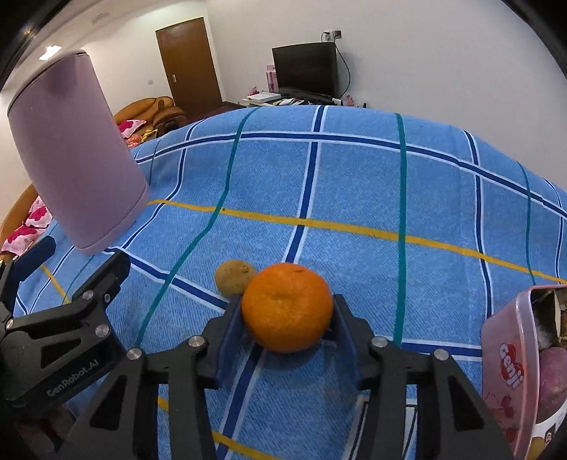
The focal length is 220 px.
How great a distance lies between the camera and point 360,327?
0.084 metres

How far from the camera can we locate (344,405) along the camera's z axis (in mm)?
86

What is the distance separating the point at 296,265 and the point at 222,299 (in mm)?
58

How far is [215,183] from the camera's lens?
0.202 m

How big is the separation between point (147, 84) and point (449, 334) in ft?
14.651

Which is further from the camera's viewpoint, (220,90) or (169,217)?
(220,90)

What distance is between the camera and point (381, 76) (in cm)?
95.7

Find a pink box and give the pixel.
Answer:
(525, 357)

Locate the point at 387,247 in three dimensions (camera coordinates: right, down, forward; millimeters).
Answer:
(73, 3, 144)

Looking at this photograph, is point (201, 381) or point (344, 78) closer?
point (201, 381)

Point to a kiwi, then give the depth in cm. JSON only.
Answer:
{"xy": [234, 281], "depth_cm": 12.3}

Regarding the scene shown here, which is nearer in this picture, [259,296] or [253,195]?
[259,296]

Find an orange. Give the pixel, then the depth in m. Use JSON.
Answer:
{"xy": [288, 307], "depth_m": 0.093}

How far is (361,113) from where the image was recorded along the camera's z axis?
0.171 metres

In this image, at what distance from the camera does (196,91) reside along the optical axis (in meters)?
3.049

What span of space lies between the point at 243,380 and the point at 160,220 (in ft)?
0.551

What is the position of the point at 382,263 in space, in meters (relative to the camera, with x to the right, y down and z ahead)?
(0.066, 0.013, 0.137)

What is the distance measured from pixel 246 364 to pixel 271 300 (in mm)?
45

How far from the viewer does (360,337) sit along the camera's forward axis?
0.255 ft

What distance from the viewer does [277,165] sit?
0.182 metres
